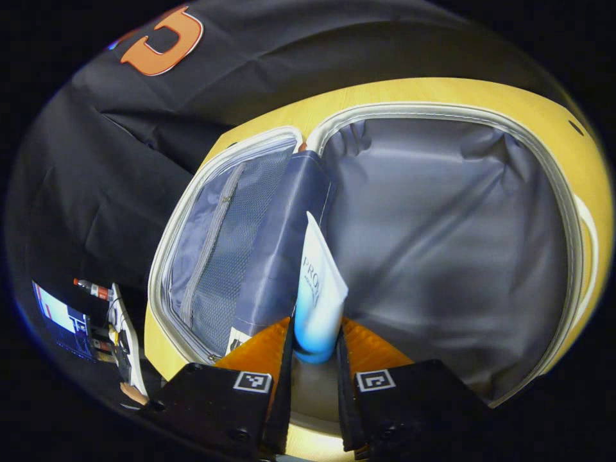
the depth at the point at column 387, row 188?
16.8 centimeters.

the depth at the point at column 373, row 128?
16.4 centimeters.

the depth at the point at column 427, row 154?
16.0 centimeters.

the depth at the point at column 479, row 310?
9.2 centimeters.

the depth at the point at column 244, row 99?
36.0 centimeters.

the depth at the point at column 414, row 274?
13.0 centimeters.

